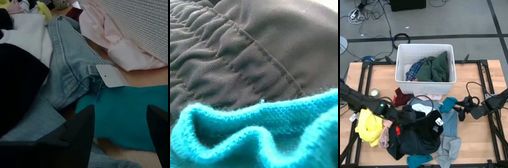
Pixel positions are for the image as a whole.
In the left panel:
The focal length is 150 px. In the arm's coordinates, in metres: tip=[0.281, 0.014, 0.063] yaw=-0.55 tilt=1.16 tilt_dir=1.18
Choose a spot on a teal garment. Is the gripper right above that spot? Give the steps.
Teal garment: at (143, 116)
Going straight down, the gripper lands at: (137, 144)
Error right in the picture ~ 0.011 m
Error up in the picture ~ 0.030 m
Picture right, in the arm's axes = (cos(yaw), sin(yaw)) = (cos(-0.55), sin(-0.55)) = (0.853, -0.523)
Picture up, in the arm's axes = (-sin(yaw), cos(yaw)) = (0.523, 0.853)
Move = error right * picture right + error up * picture up = 0.011 * (0.853, -0.523) + 0.030 * (0.523, 0.853) = (0.025, 0.020) m
Target = tip + move = (0.281, 0.014) + (0.025, 0.020) = (0.306, 0.034) m
Length of the move = sqrt(0.025**2 + 0.020**2) = 0.032 m
Lined up (within 0.02 m)? 0.032 >= 0.02, so no
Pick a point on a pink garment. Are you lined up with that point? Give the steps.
Pink garment: at (118, 44)
Going straight down, the gripper lands at: (137, 144)
Error right in the picture ~ -0.002 m
Error up in the picture ~ 0.139 m
Picture right, in the arm's axes = (cos(yaw), sin(yaw)) = (cos(-0.55), sin(-0.55)) = (0.853, -0.523)
Picture up, in the arm's axes = (-sin(yaw), cos(yaw)) = (0.523, 0.853)
Move = error right * picture right + error up * picture up = -0.002 * (0.853, -0.523) + 0.139 * (0.523, 0.853) = (0.071, 0.120) m
Target = tip + move = (0.281, 0.014) + (0.071, 0.120) = (0.352, 0.134) m
Length of the move = sqrt(0.071**2 + 0.120**2) = 0.139 m
Lined up (within 0.02 m)? 0.139 >= 0.02, so no
